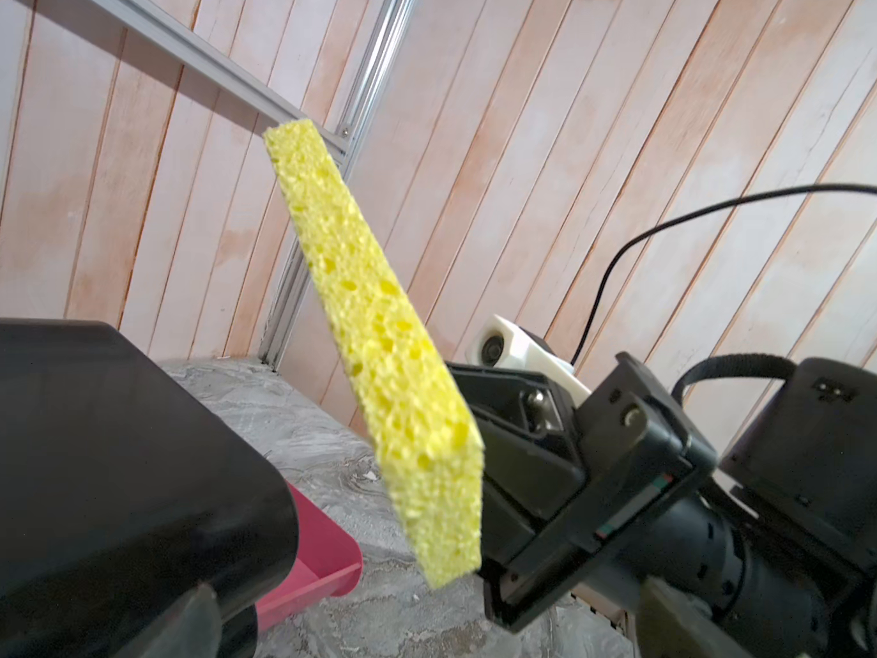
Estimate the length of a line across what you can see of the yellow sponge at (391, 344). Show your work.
Real size ≈ 1.7 cm
Edge pixels: (342, 362), (426, 332)
Apparent size = sqrt((426 - 342)^2 + (362 - 332)^2) = 89 px
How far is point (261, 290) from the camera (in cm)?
75.3
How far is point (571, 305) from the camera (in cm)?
64.0
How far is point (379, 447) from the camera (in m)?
0.071
